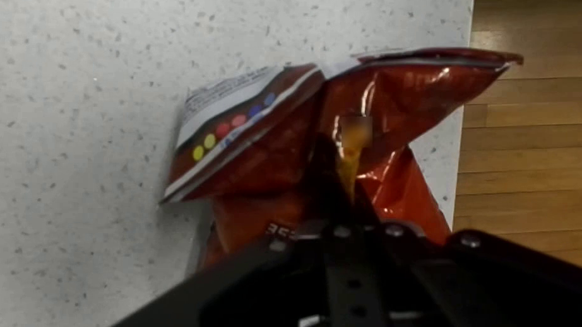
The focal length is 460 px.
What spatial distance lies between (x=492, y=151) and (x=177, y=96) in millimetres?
1133

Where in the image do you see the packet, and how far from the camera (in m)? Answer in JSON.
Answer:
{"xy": [419, 89], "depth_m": 0.146}

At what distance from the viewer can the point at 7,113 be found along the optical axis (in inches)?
7.69

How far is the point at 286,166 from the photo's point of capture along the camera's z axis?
0.527 feet

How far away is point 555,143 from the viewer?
1217mm

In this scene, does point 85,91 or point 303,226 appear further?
point 85,91

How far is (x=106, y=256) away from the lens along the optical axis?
0.22m

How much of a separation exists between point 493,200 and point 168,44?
119.0 cm

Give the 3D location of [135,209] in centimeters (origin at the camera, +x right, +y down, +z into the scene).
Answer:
(-7.5, 2.2, 21.6)

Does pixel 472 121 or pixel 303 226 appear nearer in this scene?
pixel 303 226

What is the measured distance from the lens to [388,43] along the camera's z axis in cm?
21.2

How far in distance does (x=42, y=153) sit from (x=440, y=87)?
0.557 ft

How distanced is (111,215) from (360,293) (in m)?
0.16

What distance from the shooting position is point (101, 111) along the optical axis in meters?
0.20

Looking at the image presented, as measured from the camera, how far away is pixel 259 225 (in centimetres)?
16.3

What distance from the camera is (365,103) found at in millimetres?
149

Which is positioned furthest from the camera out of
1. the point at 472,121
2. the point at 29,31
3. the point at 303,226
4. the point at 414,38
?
the point at 472,121

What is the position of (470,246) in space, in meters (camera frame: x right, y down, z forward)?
(0.045, 0.021, 0.121)
